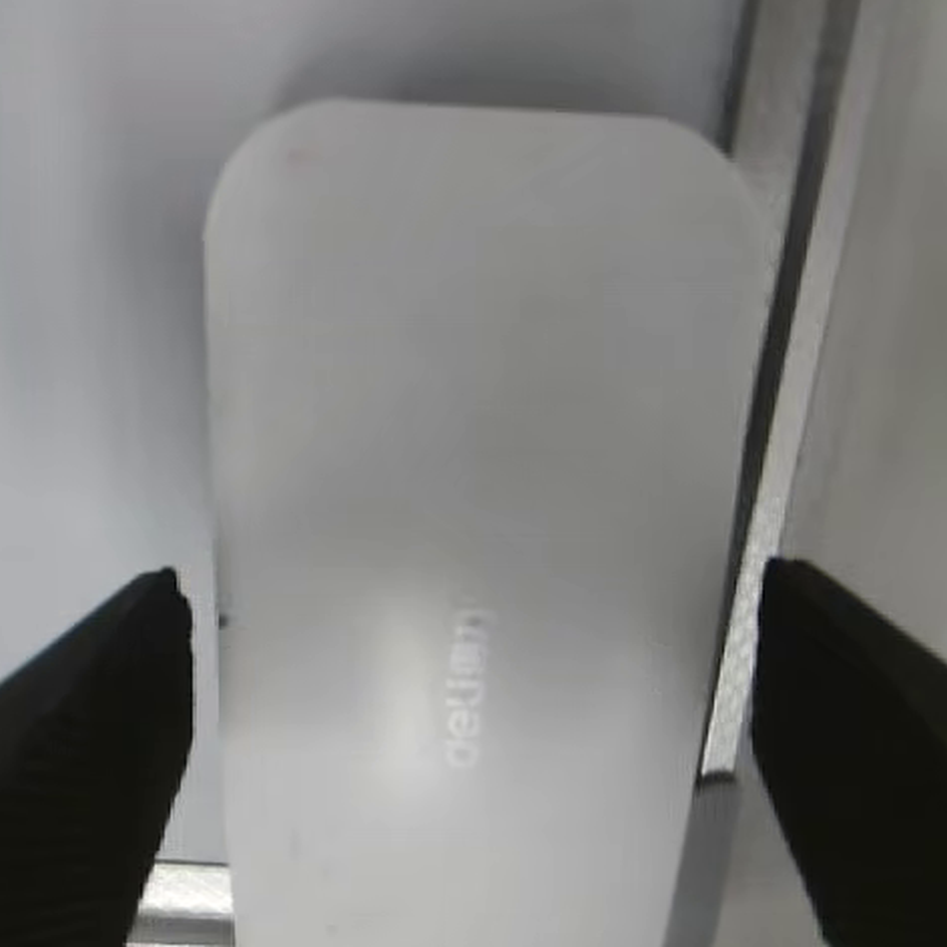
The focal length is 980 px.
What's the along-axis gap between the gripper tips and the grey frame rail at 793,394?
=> roughly 1.7in
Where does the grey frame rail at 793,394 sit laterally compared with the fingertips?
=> 2.1in to the right
